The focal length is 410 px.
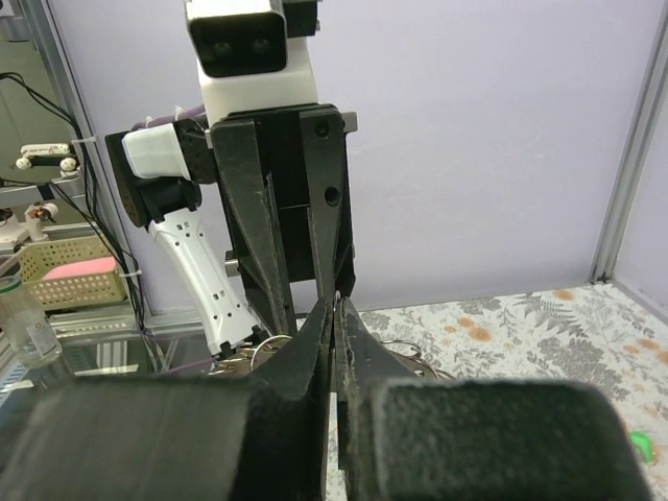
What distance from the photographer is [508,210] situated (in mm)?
850

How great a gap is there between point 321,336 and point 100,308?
95.4 cm

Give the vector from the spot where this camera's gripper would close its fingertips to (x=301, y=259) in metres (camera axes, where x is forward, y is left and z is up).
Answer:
(0.083, 0.020, 0.016)

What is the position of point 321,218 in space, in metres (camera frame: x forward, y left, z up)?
(0.198, 0.008, 0.018)

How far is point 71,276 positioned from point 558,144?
1.046 metres

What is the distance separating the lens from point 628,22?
2.302 feet

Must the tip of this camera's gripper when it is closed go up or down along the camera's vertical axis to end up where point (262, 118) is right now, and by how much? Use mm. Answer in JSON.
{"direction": "up", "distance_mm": 84}

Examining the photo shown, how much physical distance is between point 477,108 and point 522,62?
0.342 ft

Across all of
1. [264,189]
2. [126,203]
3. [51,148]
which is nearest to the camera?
[264,189]

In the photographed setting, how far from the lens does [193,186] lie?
555mm

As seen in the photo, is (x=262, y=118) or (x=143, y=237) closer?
(x=262, y=118)

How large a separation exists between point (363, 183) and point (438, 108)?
0.192 meters

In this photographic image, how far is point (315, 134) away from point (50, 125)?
243.8 centimetres

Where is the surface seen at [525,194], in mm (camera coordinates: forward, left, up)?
(837, -387, 125)

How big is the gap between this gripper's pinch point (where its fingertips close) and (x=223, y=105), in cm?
11.5

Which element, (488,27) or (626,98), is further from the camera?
(626,98)

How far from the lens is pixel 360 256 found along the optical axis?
0.863 metres

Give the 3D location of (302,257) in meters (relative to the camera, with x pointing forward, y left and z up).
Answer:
(0.231, 0.020, -0.001)

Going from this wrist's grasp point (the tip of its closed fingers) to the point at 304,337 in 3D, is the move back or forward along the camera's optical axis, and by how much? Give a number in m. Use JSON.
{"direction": "back", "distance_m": 0.046}

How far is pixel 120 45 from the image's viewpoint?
634 mm

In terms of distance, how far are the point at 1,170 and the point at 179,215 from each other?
1.677 m

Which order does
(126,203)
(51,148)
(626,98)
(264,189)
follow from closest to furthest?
(264,189)
(126,203)
(626,98)
(51,148)

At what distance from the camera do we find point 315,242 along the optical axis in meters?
0.196

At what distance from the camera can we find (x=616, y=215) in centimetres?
86.0

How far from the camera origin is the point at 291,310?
190mm

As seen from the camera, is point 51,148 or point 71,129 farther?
point 51,148

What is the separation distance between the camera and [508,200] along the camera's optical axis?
0.839 metres
